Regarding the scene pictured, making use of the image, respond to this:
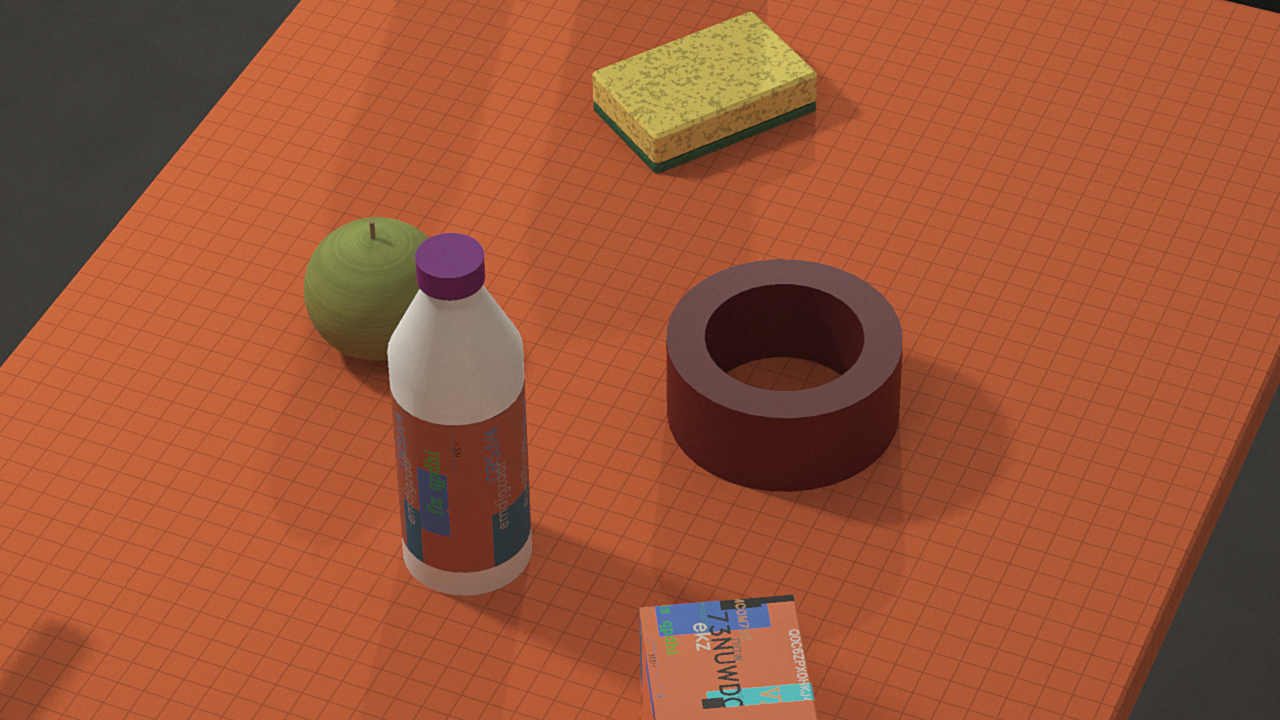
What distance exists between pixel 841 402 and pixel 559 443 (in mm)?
143

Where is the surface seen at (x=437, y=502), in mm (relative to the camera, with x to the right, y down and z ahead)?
(-91, 64, 1685)

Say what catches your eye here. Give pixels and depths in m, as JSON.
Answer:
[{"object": "bottle", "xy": [460, 426], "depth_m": 1.651}, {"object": "sponge", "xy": [704, 92], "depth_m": 1.952}]

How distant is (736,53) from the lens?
6.483 feet

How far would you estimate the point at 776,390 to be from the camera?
1.82 metres

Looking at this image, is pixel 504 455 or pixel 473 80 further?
pixel 473 80

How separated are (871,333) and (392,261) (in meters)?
0.23

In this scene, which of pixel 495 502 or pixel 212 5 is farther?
pixel 212 5

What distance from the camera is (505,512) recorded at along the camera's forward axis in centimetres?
169.7

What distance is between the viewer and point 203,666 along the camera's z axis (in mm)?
1692

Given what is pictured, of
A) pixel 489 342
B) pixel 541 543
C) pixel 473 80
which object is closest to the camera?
pixel 489 342

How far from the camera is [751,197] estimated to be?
1.93 m

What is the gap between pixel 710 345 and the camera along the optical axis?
5.916 ft

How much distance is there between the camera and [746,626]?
1.50m

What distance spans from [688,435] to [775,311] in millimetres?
84

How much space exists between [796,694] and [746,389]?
308mm

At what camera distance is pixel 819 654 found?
1.69 meters

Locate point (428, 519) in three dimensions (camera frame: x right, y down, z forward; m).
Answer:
(-0.096, 0.072, 1.695)
